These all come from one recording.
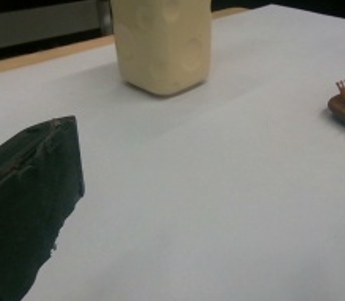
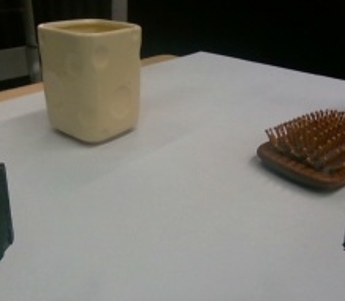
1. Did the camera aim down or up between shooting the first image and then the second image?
Up.
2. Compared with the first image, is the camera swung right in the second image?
Yes.
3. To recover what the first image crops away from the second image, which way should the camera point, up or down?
Up.
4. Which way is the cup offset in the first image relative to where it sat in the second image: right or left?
Right.
